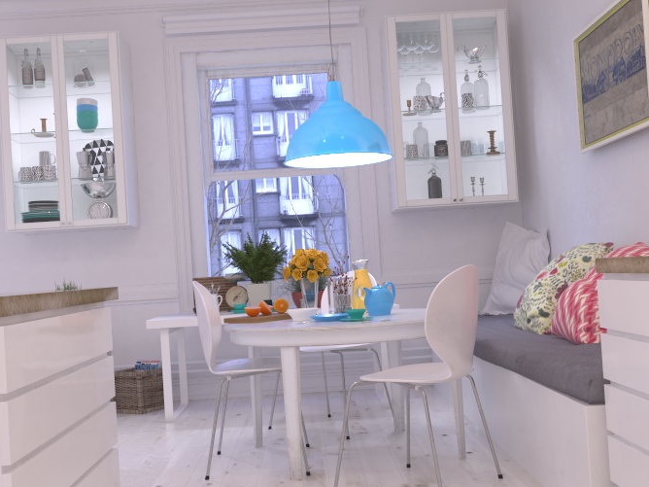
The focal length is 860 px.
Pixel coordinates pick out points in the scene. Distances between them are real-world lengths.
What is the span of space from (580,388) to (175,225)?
3.93 meters

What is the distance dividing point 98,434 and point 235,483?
1045mm

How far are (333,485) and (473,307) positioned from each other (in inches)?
36.0

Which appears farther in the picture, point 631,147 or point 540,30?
point 540,30

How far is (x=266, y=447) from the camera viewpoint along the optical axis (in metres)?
4.24

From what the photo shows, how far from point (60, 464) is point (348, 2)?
185 inches

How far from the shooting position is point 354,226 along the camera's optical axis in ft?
20.4

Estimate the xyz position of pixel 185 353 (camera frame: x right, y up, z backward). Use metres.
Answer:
(-0.94, -0.74, -5.79)

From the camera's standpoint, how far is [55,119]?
5.75m

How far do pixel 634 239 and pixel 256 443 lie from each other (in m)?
2.08

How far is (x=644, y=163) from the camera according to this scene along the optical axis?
3.98 metres

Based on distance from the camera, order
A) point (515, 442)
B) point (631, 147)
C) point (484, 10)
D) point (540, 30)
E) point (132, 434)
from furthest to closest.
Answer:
point (484, 10), point (540, 30), point (132, 434), point (631, 147), point (515, 442)

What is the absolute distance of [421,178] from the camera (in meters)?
5.80

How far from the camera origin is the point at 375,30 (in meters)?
6.22

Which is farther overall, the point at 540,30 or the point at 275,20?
the point at 275,20

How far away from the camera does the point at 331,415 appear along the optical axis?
5.06 meters

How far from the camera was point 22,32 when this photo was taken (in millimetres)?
6162

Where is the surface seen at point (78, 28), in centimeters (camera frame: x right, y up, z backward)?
(-177, 154, -617)

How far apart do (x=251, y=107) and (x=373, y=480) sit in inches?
140

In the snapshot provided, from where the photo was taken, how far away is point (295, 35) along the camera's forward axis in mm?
6198

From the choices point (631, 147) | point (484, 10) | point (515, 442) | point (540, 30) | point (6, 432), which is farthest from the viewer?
point (484, 10)

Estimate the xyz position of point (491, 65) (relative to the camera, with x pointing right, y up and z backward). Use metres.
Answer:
(1.12, 1.20, -5.83)

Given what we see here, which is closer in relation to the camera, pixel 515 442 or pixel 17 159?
pixel 515 442
